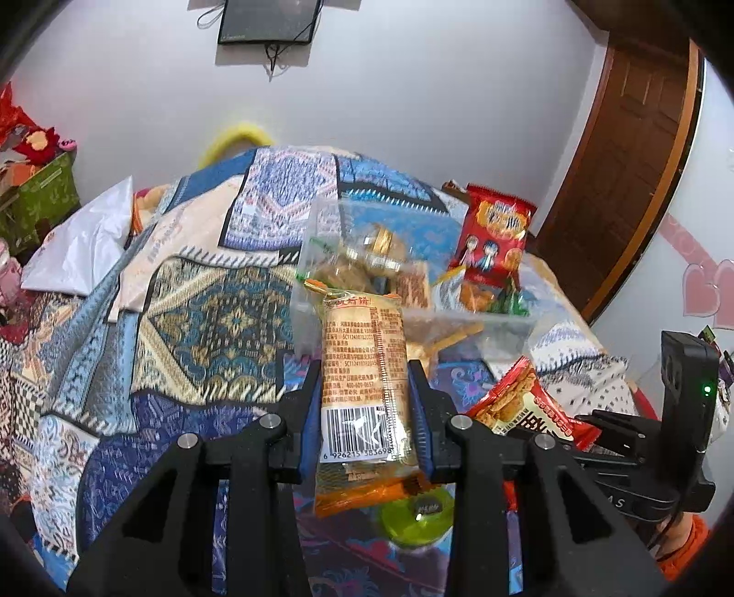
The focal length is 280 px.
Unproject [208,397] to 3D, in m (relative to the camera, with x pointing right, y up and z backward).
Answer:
(-0.133, -0.084, -0.198)

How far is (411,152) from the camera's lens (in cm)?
132.6

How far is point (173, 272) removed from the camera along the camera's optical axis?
27.0cm

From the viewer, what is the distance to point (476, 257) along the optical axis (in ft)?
0.973

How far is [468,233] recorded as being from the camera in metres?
0.302

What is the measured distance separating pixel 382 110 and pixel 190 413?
1379 mm

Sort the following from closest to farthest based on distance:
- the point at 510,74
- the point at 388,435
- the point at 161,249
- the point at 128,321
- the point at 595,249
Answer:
the point at 388,435 → the point at 128,321 → the point at 161,249 → the point at 510,74 → the point at 595,249

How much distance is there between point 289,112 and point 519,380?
4.296ft

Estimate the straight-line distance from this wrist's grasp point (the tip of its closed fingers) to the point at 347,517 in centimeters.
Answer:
11.0

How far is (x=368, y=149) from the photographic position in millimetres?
1262

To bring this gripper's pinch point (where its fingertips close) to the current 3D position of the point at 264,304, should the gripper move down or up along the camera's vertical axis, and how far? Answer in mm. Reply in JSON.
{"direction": "up", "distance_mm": 26}

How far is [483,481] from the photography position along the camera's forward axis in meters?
0.053

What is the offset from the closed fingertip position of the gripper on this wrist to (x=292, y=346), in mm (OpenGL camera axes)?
(-69, -11, -122)

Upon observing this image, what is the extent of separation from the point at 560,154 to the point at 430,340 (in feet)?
7.095

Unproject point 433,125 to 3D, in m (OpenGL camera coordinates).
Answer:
(0.340, 0.884, -1.240)

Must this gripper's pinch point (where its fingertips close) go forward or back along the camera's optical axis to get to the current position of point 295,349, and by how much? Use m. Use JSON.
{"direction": "forward", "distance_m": 0.104}

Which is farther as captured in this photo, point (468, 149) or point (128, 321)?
point (468, 149)

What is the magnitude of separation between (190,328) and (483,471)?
286 mm

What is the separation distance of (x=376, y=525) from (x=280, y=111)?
136.1 centimetres

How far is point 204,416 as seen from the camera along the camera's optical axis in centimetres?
18.6

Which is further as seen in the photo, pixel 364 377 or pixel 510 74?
pixel 510 74

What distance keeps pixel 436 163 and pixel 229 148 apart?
3.525 ft

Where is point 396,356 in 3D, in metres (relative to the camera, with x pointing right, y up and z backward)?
(0.011, -0.024, -0.111)

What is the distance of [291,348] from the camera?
250mm

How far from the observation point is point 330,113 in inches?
42.68

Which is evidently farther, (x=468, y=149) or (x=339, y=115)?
(x=468, y=149)

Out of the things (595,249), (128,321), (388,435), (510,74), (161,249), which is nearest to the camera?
(388,435)
